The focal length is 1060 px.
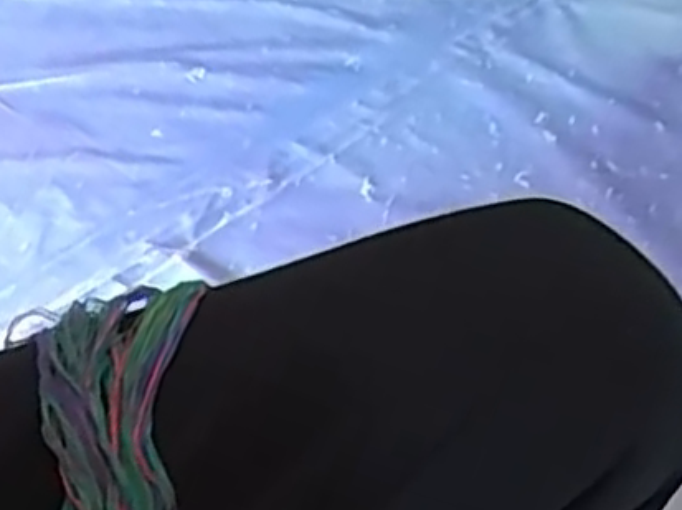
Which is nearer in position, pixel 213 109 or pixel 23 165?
pixel 23 165

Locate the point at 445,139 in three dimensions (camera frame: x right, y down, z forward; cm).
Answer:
(11.7, -13.1, 125.6)

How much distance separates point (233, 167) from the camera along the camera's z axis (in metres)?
1.14

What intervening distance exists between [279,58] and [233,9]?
10.1 cm

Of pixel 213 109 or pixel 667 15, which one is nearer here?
pixel 213 109

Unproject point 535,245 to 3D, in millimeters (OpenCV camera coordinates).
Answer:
(67, -3, 377)

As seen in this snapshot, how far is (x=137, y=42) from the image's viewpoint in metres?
1.24

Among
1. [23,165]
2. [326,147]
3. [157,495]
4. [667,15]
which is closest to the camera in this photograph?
[157,495]

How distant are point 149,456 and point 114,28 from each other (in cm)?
101.3

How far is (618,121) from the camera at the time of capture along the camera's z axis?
1.27 m

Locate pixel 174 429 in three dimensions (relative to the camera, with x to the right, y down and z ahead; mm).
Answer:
(-52, 55, 327)

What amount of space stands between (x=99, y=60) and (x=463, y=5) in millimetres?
476

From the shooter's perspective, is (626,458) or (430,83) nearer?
(626,458)

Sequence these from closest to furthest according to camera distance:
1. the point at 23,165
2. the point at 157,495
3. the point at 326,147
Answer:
the point at 157,495 < the point at 23,165 < the point at 326,147

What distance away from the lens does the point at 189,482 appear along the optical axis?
0.32 metres

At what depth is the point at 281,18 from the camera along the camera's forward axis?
4.342 ft

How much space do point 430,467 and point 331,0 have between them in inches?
43.38

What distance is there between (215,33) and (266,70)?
0.08 metres

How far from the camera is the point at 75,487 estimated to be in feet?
1.05

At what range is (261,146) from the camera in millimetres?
1165

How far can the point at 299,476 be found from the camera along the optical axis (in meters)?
0.32

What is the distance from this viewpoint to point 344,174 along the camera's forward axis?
3.868 ft

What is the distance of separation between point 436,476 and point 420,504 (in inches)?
0.40
